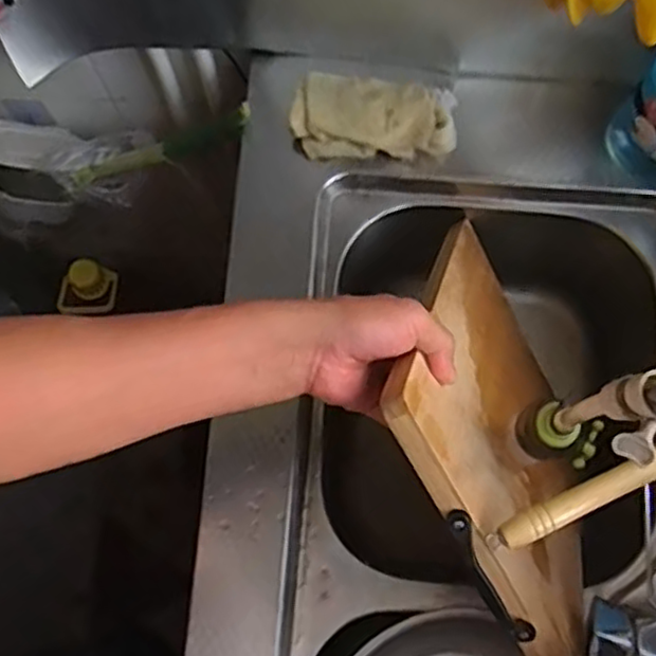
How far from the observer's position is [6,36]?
0.752 meters

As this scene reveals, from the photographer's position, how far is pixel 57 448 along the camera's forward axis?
1.385 feet

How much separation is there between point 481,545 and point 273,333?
7.58 inches

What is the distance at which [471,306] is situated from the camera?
2.157ft

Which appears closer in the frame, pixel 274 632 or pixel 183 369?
pixel 183 369

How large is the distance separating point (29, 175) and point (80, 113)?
128 mm

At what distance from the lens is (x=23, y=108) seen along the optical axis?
3.325 feet

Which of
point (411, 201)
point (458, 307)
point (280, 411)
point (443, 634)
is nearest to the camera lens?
point (458, 307)

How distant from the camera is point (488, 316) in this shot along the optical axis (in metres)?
0.701

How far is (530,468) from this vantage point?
0.609m

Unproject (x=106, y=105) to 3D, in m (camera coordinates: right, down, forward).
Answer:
(-0.292, -0.288, 1.016)

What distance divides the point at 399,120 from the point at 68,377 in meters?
0.451

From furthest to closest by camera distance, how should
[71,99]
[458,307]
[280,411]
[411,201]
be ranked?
[71,99]
[280,411]
[411,201]
[458,307]

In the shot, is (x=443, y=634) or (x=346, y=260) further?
(x=346, y=260)

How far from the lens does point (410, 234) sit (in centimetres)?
78.1

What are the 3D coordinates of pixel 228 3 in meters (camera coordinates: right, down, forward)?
(-0.093, -0.300, 0.729)

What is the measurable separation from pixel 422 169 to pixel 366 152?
60mm

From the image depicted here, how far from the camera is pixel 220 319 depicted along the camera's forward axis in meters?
0.446

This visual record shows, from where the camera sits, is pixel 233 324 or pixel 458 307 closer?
pixel 233 324

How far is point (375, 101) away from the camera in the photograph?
29.14 inches

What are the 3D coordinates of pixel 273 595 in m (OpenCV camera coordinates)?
(-0.049, 0.243, 0.637)

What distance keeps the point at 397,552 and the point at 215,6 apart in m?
0.628

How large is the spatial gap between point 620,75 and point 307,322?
504 millimetres
